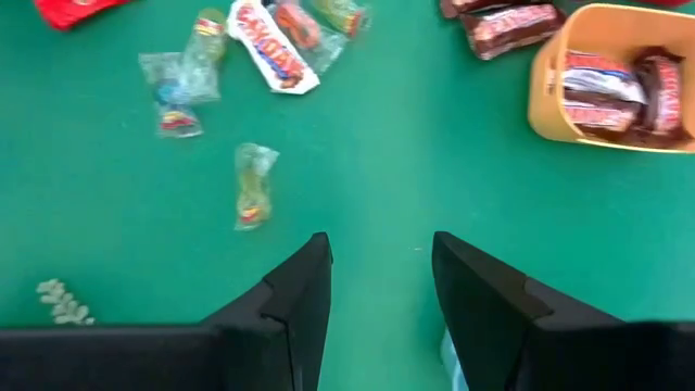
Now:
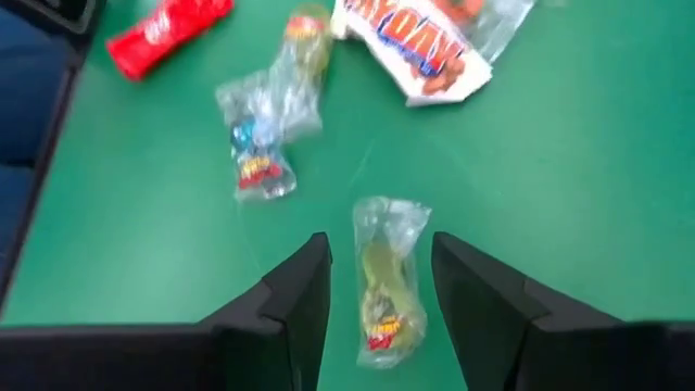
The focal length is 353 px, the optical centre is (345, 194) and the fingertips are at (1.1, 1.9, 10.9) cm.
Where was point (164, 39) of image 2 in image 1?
[90, 2]
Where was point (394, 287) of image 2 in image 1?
[255, 191]
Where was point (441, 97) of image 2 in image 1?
[290, 90]
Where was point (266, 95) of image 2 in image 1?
[181, 69]
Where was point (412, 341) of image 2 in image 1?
[262, 217]
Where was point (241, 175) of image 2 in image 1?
[163, 120]
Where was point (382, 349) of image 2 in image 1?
[247, 222]
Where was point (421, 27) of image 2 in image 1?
[281, 51]
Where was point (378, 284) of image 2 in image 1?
[247, 189]
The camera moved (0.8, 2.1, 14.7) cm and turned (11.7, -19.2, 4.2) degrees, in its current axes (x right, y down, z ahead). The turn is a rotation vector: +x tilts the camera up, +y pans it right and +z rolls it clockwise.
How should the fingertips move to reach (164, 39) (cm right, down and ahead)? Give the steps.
Match in image 1: (90, 2)
Lens distortion: small
Corrected for the turn = (90, 2) rotated by (-11.7, 19.2, -4.2) degrees = (243, 119)
Shift in y = 119 - 39 = 80 px
Pixels from centre = 119 - 194 = -75 px
Depth = (focal length * move down - pixels from centre * move ahead) / shift = (353 * 2.1 - (-75) * 14.7) / 80 = (741.3 - (-1102.5)) / 80 = 1843.8 / 80 = 23.0 cm
Right of the camera = (x - centre x) * depth / focal length = (164 - 345) * 23.0 / 353 = -11.8 cm
Down from the camera = (y - centre y) * depth / focal length = (39 - 194) * 23.0 / 353 = -10.1 cm
From the fingertips = (right, down, depth) - fingertips = (-11.8, -10.1, 23.0) - (1.1, 1.9, 10.9) = (-12.9, -12.0, 12.1) cm
Would the fingertips close on that exact spot? no
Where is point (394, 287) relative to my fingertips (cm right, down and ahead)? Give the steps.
Match in image 1: (255, 191)
Lens distortion: small
Corrected for the turn = (255, 191) rotated by (-11.7, 19.2, -4.2) degrees = (378, 266)
Shift in y = 266 - 287 = -21 px
Pixels from centre = 266 - 194 = 72 px
Depth = (focal length * move down - pixels from centre * move ahead) / shift = (353 * 2.1 - 72 * 14.7) / (-21) = (741.3 - 1058.4) / (-21) = -317.1 / (-21) = 15.1 cm
Right of the camera = (x - centre x) * depth / focal length = (394 - 345) * 15.1 / 353 = 2.1 cm
Down from the camera = (y - centre y) * depth / focal length = (287 - 194) * 15.1 / 353 = 4.0 cm
From the fingertips = (right, down, depth) - fingertips = (2.1, 4.0, 15.1) - (1.1, 1.9, 10.9) = (1.0, 2.1, 4.2) cm
Would the fingertips close on that exact spot? no
